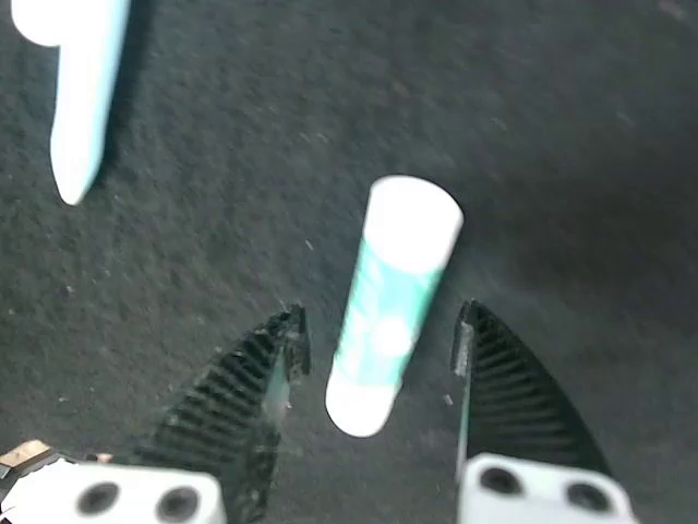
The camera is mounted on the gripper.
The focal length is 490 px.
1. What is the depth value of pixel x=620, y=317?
5.5 in
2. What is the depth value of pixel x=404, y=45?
4.2 in
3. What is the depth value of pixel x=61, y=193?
5.4 in
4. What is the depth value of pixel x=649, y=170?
4.5 in
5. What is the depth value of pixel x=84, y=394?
7.9 in
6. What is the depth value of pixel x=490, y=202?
4.9 in
